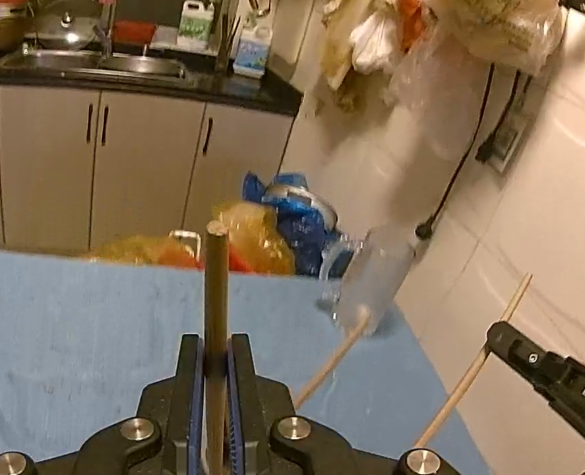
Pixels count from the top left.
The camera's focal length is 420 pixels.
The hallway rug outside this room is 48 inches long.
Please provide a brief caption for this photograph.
A robotic gripper and thin wooden sticks appear above a table in a kitchen.
From where this photo was taken, how far away is the surface at (51, 140)?
121.9 cm
Please identify which of the surface at (466, 444) and the surface at (322, 172) is nearest the camera.
The surface at (466, 444)
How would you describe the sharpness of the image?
Somewhat soft and grainy.
which one is more distant the surface at (27, 128) or the blue-clothed table at (57, 330)
The surface at (27, 128)
Is the counter at (100, 83) at less than 280 cm from the camera? True or false?
True
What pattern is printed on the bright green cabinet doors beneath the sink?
The cabinet doors beneath the sink are not bright green but a plain, pale beige-grey, with no visible printed pattern.
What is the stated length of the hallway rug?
48 inches.
